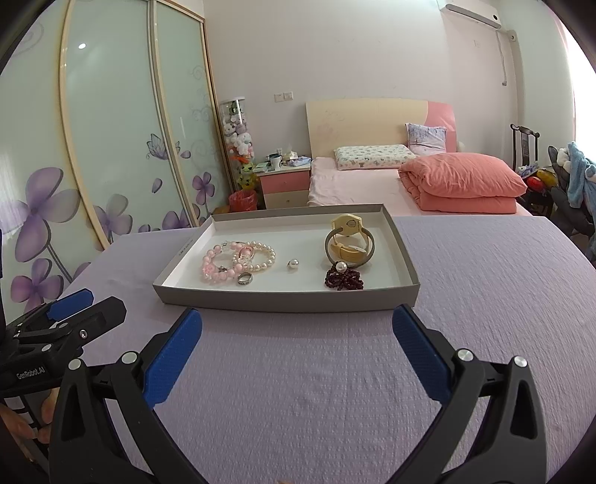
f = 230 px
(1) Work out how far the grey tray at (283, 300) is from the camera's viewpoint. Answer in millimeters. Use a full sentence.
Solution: Along the camera's viewing axis, the grey tray at (283, 300) is 234 millimeters out.
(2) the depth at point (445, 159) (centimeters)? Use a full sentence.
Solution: Seen from the camera, point (445, 159) lies at a depth of 99.3 centimeters.
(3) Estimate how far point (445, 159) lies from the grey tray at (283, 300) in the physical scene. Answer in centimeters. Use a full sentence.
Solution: From the grey tray at (283, 300) to point (445, 159) it is 122.0 centimeters.
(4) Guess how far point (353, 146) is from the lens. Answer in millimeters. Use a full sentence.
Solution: Point (353, 146) is at a depth of 1962 millimeters.
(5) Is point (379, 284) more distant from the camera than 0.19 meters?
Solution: Yes.
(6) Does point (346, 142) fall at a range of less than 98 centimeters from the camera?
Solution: No.
